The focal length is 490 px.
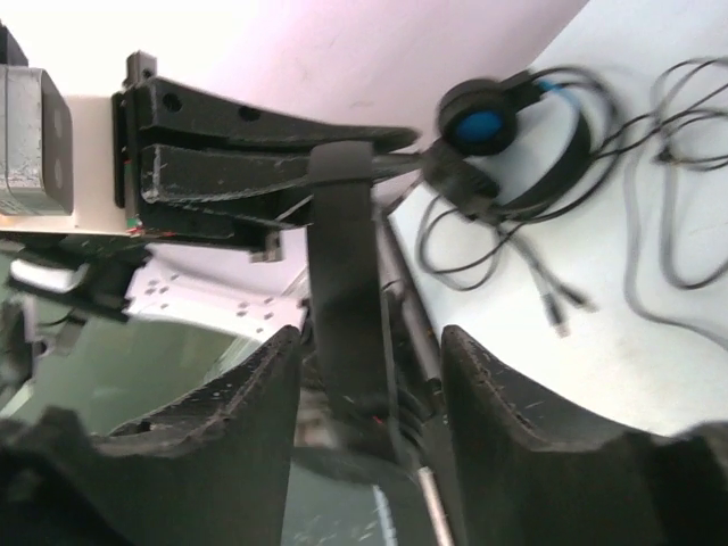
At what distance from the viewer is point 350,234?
0.546 feet

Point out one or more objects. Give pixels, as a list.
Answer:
- band [341, 262]

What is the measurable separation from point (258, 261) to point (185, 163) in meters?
0.082

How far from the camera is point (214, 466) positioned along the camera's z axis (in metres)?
0.068

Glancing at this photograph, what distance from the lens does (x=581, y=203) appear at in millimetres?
494

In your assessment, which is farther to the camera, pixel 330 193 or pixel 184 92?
pixel 184 92

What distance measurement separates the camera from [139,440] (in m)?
0.065

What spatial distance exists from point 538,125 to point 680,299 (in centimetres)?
28.0

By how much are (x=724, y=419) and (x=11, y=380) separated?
0.783 meters

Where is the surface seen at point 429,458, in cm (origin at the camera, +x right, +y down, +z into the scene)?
(7.1, 20.0, 52.4)

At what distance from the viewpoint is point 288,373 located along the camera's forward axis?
4.71 inches

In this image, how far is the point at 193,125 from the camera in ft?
0.665

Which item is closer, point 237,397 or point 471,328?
point 237,397

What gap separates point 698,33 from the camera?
1.513 ft

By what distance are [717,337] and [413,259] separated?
0.378 meters

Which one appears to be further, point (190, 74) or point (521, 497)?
point (190, 74)

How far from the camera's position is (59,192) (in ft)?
0.583

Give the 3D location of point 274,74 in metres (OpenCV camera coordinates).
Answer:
(-0.120, -0.267, 0.660)
